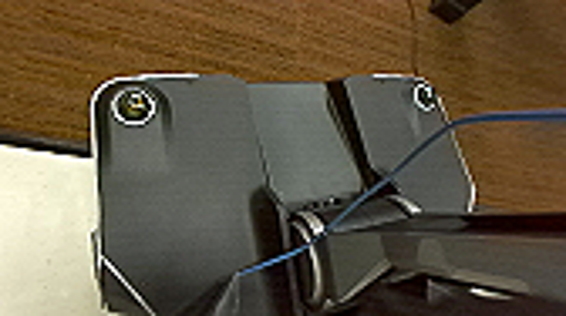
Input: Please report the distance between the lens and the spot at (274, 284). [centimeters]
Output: 39.1 cm
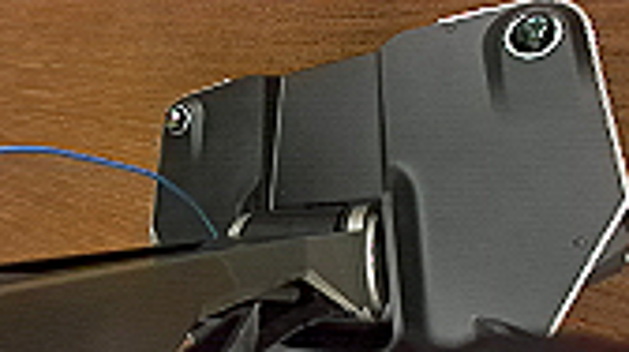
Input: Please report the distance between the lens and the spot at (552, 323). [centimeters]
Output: 32.3 cm
